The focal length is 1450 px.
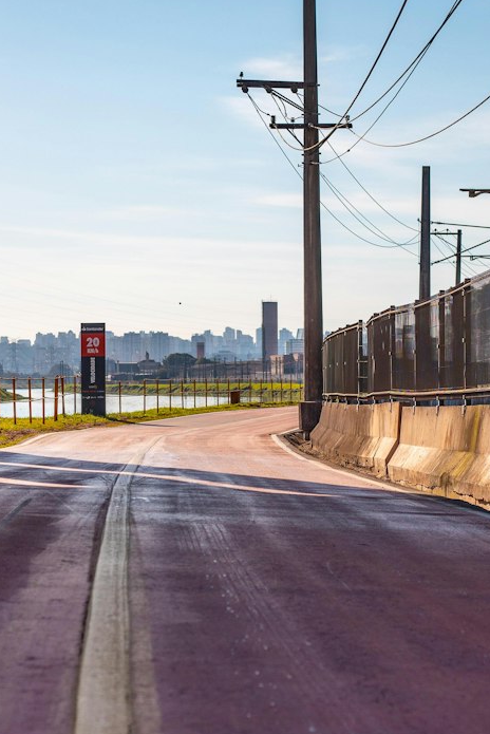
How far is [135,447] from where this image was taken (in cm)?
3260

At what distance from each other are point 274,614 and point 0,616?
1.29 meters

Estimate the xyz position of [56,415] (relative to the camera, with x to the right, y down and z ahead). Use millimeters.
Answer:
(-7693, 1974, 59213)

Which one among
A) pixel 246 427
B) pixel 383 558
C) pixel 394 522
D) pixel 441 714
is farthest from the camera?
pixel 246 427

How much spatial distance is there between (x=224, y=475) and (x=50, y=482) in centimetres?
353

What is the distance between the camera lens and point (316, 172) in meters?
40.8

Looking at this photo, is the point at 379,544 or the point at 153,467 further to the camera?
the point at 153,467

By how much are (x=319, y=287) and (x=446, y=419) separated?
857 inches

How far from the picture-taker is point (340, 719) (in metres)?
4.75

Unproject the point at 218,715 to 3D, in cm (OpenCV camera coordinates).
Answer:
(-9, 112, 474)

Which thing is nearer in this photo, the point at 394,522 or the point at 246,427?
the point at 394,522

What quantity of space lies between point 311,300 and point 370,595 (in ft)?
109

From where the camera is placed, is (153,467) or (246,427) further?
(246,427)

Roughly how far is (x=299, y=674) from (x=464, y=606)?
209 centimetres

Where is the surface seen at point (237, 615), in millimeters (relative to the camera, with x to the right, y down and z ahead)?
(-39, 1167, 6916)

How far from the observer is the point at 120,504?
13.9 meters

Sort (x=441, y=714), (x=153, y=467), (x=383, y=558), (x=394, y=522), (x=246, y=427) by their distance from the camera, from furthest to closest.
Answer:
1. (x=246, y=427)
2. (x=153, y=467)
3. (x=394, y=522)
4. (x=383, y=558)
5. (x=441, y=714)

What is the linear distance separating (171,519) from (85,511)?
1.03 m

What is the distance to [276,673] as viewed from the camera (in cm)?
548

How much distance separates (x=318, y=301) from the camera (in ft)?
134

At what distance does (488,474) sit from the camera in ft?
52.3

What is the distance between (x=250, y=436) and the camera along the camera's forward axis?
142 ft

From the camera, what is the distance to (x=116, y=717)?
4646mm
